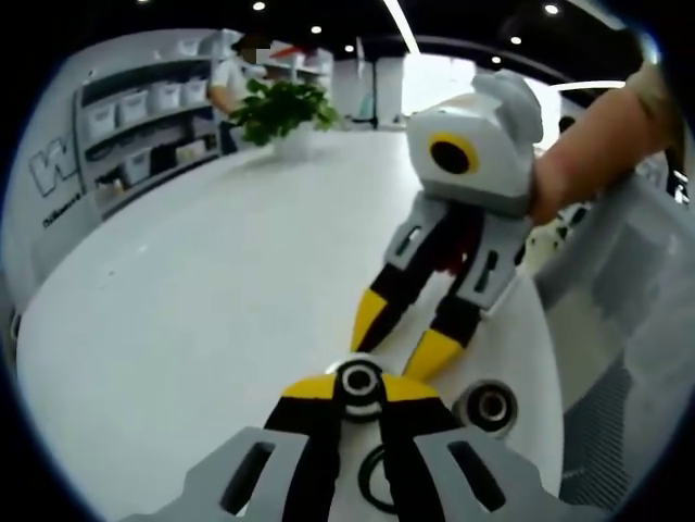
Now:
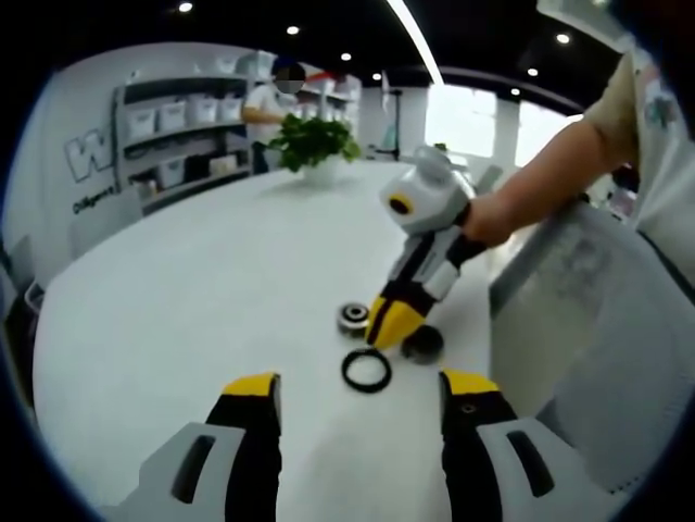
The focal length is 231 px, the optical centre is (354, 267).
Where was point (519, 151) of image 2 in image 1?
hidden
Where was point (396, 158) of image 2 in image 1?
[375, 126]
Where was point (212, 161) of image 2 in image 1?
[179, 149]
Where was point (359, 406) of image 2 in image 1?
out of view
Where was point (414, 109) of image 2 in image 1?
[389, 78]
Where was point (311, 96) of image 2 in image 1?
[280, 70]
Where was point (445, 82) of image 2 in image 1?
[422, 51]
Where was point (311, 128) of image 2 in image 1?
[278, 93]
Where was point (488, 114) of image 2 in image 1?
[467, 82]
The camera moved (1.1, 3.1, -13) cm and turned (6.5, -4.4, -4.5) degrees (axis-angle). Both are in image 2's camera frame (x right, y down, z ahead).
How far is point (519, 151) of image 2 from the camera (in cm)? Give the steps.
In image 1: hidden, so can't triangulate
Estimated depth ≈ 375.6 cm
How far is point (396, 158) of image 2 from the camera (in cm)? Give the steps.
In image 1: (375, 126)
Lens distortion: too large to triangulate
Estimated depth ≈ 204.1 cm
